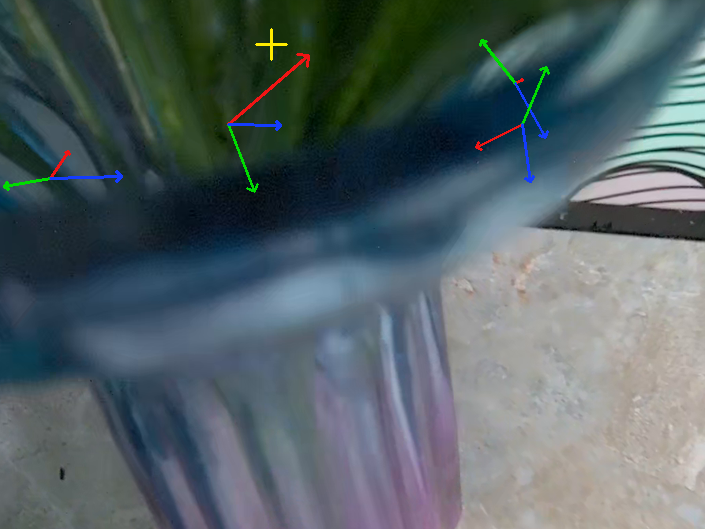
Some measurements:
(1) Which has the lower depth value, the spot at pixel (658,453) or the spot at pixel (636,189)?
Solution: Of the spot at pixel (658,453) and the spot at pixel (636,189), nearest the camera position is the spot at pixel (658,453).
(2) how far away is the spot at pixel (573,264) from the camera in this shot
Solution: The range from the camera to the spot at pixel (573,264) is 11.7 inches.
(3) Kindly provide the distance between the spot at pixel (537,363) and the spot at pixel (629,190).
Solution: The estimated distance from the spot at pixel (629,190) to the spot at pixel (537,363) is 5.9 inches.
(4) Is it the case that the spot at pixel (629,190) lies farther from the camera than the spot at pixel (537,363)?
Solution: Yes.
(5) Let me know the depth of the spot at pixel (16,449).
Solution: The z-distance from the camera to the spot at pixel (16,449) is 10.1 inches.
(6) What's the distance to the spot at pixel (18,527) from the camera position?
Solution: Along the camera's viewing axis, the spot at pixel (18,527) is 9.3 inches out.
